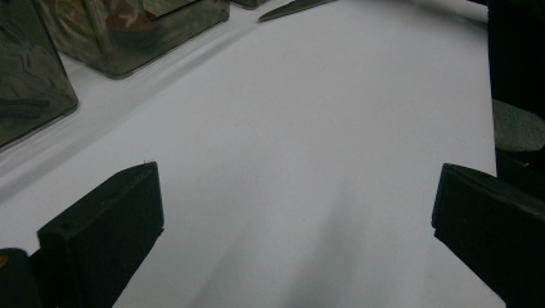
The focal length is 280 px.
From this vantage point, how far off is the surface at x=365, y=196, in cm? around 16.8 cm
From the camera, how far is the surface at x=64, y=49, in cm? around 21.0 cm
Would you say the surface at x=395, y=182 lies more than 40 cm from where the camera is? no
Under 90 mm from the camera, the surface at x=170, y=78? no
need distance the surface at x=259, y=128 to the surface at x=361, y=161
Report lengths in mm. around 73 mm
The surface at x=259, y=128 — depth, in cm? around 19.3 cm
